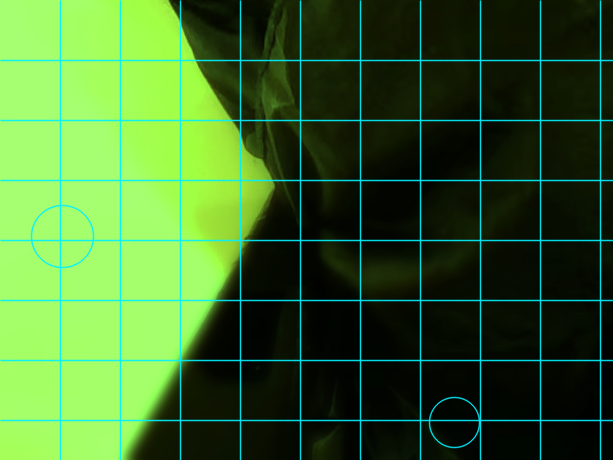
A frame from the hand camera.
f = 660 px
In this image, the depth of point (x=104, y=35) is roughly 25cm.
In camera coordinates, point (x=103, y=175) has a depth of 26cm.
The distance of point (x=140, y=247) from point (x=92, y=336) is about 4cm.
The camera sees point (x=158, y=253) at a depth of 28cm.
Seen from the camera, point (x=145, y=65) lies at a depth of 26cm.
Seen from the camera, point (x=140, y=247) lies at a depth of 28cm.
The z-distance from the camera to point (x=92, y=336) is 28cm.
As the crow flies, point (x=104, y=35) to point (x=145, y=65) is 2cm.
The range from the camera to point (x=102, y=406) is 29cm.
